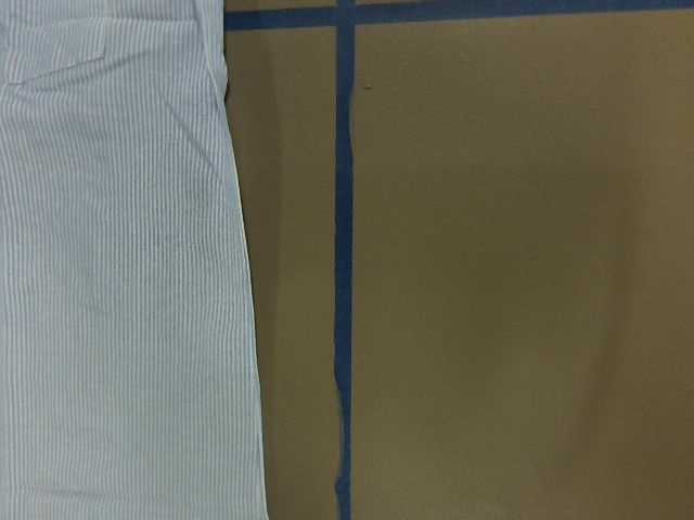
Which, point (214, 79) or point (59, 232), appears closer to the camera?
point (214, 79)

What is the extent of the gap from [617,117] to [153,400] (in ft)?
0.966

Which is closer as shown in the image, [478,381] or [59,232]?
[478,381]

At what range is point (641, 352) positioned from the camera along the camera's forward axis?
10.15 inches

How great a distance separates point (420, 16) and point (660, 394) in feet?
0.761

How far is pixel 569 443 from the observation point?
0.265m

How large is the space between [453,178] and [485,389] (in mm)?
114

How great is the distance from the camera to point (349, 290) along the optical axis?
10.77 inches

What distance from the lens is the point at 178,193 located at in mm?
279

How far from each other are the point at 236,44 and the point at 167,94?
0.154 ft

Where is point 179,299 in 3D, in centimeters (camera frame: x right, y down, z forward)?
(-9.6, 2.3, 28.4)

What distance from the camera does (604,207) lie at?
0.836 feet

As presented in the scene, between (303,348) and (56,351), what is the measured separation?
0.487 ft

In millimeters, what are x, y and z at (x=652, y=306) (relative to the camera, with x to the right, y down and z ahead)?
(155, 24, 255)

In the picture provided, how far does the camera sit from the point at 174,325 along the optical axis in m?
0.285

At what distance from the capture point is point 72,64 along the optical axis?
275 millimetres

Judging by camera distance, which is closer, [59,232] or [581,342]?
[581,342]

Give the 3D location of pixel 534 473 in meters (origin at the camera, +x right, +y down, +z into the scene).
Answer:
(0.100, 0.116, 0.269)

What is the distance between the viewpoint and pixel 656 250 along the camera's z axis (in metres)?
0.253

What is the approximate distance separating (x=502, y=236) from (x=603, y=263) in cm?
5.2

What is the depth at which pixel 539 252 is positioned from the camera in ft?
0.854
